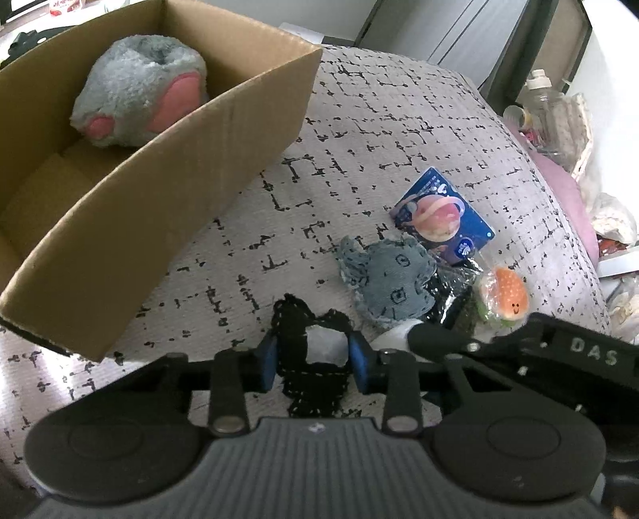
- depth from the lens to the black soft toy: 13.9 cm
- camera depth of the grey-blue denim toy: 17.9 cm
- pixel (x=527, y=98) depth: 46.3 cm
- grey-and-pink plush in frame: yes
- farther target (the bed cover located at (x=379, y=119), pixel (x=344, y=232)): the bed cover located at (x=379, y=119)
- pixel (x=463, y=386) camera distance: 7.1 cm
